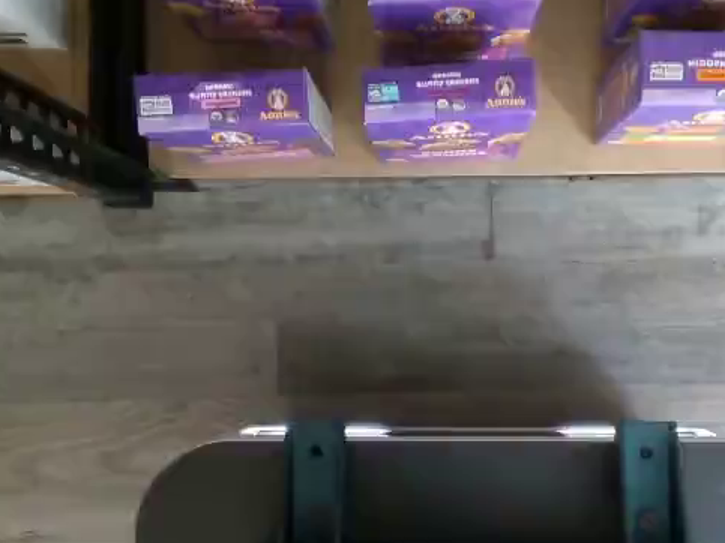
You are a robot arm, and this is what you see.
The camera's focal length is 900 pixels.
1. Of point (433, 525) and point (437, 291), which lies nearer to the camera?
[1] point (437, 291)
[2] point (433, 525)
2
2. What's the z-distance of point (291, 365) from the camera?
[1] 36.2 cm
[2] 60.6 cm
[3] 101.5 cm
3
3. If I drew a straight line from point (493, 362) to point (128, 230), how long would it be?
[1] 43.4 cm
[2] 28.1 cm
1
